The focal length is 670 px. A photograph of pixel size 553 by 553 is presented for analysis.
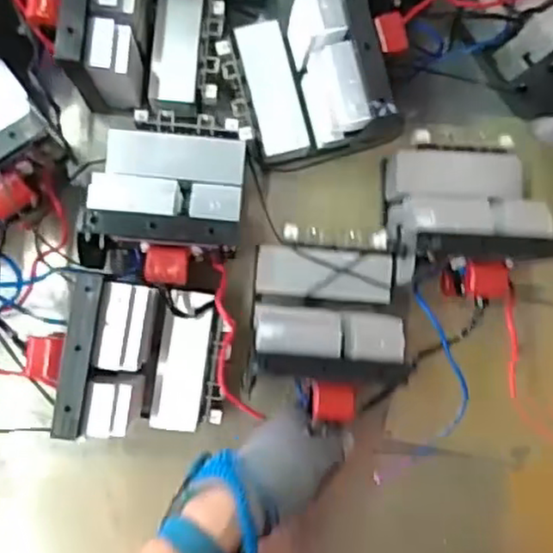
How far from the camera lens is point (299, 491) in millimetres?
418

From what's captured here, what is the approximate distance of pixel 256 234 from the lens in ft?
1.82

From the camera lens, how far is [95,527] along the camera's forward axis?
0.55 m

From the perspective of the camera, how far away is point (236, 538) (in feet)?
1.28

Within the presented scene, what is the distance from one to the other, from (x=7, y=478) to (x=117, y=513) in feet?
0.29

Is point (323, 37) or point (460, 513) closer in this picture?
point (323, 37)

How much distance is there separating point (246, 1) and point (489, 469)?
43.3 cm

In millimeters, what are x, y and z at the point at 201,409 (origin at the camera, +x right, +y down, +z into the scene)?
(-55, 98, 498)

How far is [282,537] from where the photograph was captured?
537 millimetres

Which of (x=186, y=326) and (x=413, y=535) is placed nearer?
(x=186, y=326)

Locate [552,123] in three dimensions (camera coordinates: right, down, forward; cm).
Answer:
(20.8, -11.5, 49.5)

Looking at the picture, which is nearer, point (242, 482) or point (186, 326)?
point (242, 482)

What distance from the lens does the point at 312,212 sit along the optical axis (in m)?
0.57

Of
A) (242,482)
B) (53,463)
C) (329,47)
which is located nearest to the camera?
(242,482)

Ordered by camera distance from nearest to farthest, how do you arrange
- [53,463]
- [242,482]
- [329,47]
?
1. [242,482]
2. [329,47]
3. [53,463]

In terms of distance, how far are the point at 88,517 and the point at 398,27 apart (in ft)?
1.45

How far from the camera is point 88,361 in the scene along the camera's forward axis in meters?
0.43

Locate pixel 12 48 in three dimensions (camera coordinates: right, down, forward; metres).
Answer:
(-0.194, -0.168, 0.501)

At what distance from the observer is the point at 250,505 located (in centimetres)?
39.5

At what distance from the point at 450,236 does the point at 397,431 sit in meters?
0.19

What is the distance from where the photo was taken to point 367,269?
19.70 inches

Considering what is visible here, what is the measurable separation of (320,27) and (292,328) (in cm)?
21.3

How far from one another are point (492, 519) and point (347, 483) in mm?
122
